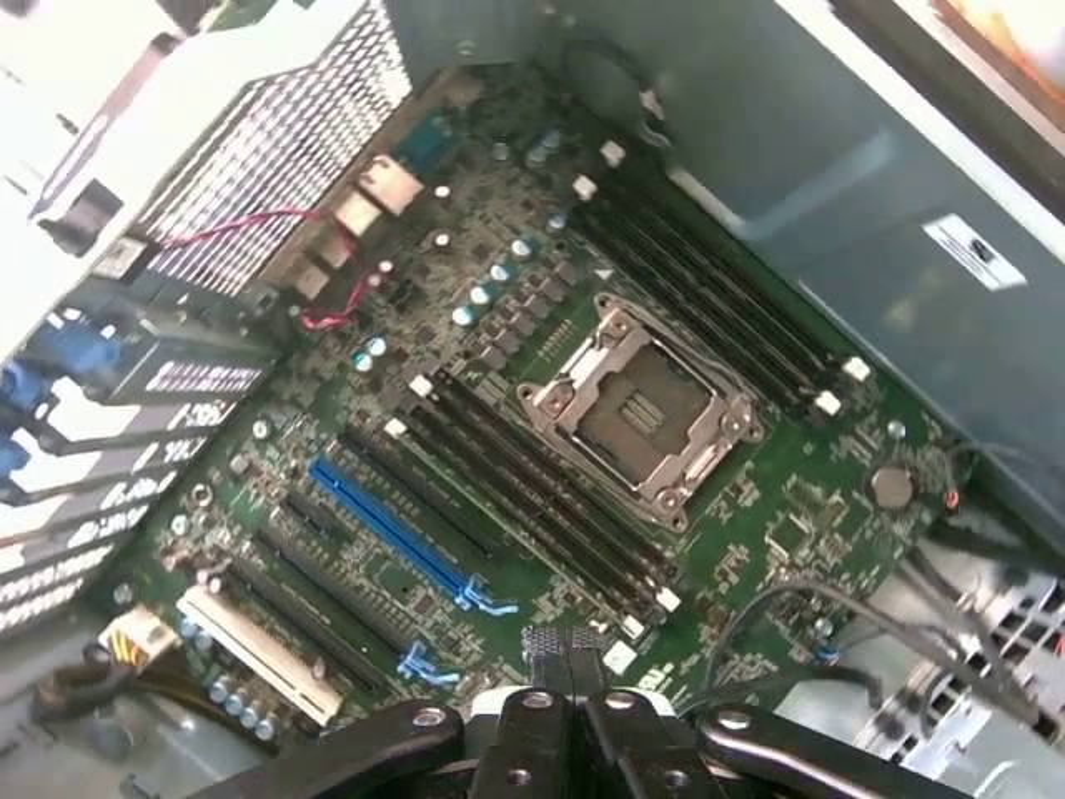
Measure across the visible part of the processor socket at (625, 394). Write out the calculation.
Physical size ≈ 8.5 cm
Opposite edges: (576, 353), (714, 469)
Apparent size = √((714 - 576)² + (469 - 353)²) = 180 px
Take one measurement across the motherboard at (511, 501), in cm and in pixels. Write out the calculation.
Physical size ≈ 30.3 cm
Opposite edges: (324, 726), (732, 238)
Apparent size = √((732 - 324)² + (726 - 238)²) = 636 px
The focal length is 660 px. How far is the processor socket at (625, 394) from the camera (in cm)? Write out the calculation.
Distance from the camera = focal length · physical size / apparent size = 660 · 8.5 / 180 = 31.2 cm
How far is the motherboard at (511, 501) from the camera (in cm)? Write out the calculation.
Distance from the camera = focal length · physical size / apparent size = 660 · 30.3 / 636 = 31.4 cm
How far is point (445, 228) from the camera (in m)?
0.31
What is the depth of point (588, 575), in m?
0.31
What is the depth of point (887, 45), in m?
0.16
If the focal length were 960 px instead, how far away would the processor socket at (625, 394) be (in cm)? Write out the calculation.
Distance from the camera = focal length · physical size / apparent size = 960 · 8.5 / 180 = 45.3 cm
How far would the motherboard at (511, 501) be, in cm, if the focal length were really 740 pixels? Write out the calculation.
Distance from the camera = focal length · physical size / apparent size = 740 · 30.3 / 636 = 35.3 cm
